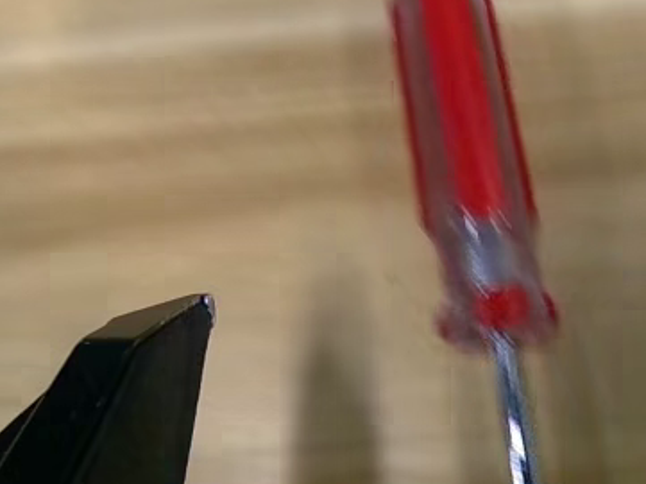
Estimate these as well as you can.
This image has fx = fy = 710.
<question>How much farther away does the spot at x=274, y=151 sit than the spot at x=552, y=402? A rough figure will do.</question>
<answer>Roughly 4 centimetres</answer>
<question>Say which is more distant from the camera: the spot at x=145, y=103 or the red-handled screwdriver near x=469, y=156.</question>
<answer>The spot at x=145, y=103</answer>
<question>Please determine how far apart the spot at x=4, y=216 and the red-handled screwdriver near x=469, y=156 are. A rough figure will do.</question>
<answer>Roughly 11 centimetres</answer>
<question>Need to know if the spot at x=4, y=216 is further from the camera than the spot at x=451, y=106.</question>
<answer>Yep</answer>
<question>What distance separates the spot at x=29, y=291 from the camera? A rough figure will do.</question>
<answer>Roughly 17 centimetres</answer>
<question>How far is the spot at x=450, y=97 from me, looking through this camera? A rough figure will do.</question>
<answer>Roughly 14 centimetres</answer>
<question>Measure the spot at x=145, y=103 to the spot at x=450, y=97, straight line. A rough figure will do.</question>
<answer>Roughly 8 centimetres</answer>
